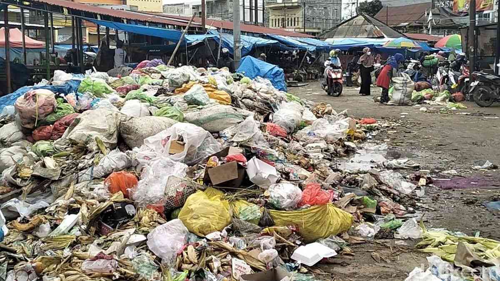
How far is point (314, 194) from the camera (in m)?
4.598
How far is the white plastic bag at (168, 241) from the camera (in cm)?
388.5
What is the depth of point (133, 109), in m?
7.262
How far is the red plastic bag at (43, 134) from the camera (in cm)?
646.1
